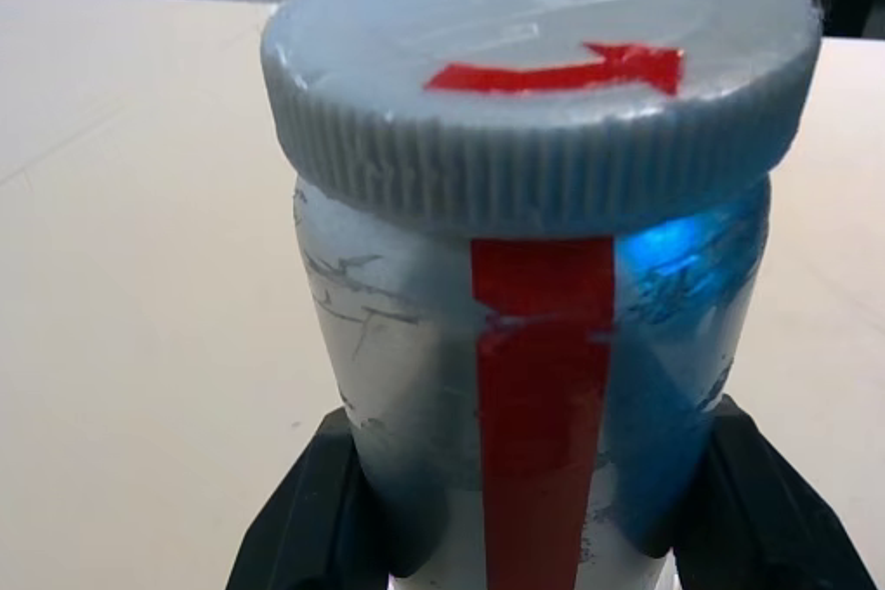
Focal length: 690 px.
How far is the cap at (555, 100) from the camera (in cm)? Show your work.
Actual size ≈ 4.5 cm
Opposite edges: (271, 100), (802, 100)
Size in the image = 802 − 271 = 531 px
Depth = focal length × actual size ÷ size in the image = 690 × 4.5 ÷ 531 = 5.8 cm
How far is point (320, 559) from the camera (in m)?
0.079
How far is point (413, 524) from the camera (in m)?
0.090
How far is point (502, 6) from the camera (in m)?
0.064
